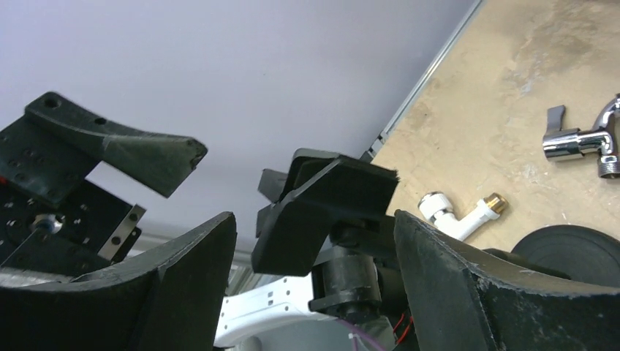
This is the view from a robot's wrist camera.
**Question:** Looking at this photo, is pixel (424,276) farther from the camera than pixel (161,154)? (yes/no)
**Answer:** no

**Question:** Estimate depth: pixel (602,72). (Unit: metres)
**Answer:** 0.320 m

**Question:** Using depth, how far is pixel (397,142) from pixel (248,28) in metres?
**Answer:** 0.295 m

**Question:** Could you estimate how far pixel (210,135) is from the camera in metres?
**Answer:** 0.547 m

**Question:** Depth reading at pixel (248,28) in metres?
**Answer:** 0.462 m

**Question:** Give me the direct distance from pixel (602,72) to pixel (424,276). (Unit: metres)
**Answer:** 0.360 m

